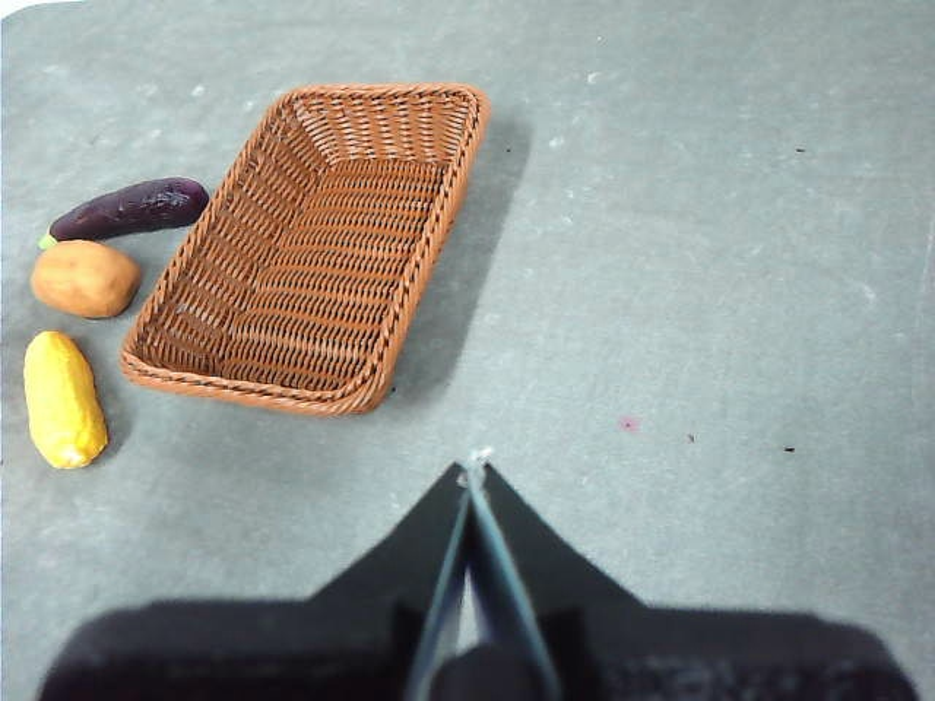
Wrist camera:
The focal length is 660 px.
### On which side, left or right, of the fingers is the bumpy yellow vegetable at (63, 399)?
left

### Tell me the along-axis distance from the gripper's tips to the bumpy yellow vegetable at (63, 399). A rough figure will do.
0.30 meters

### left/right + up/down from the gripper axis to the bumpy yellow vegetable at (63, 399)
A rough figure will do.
0.29 meters left, 0.13 meters down

